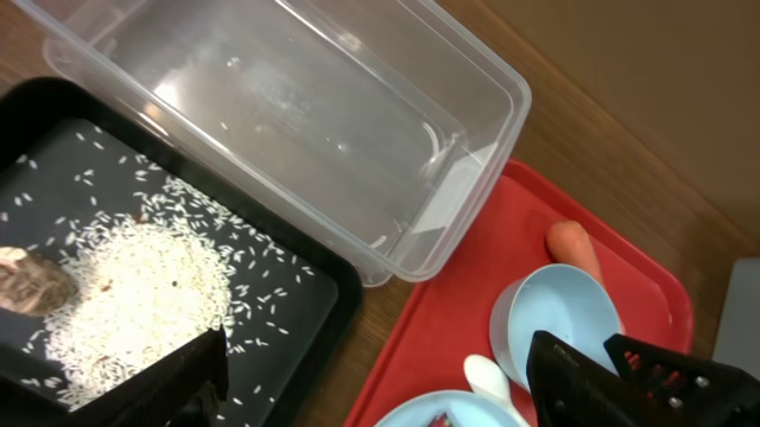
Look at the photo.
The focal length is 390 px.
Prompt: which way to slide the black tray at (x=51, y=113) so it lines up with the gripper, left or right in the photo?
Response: Right

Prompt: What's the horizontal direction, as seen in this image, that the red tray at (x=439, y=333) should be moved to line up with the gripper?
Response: Left

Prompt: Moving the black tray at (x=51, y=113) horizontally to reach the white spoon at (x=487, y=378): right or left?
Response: Right

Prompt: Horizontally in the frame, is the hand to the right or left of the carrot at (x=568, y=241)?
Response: Left

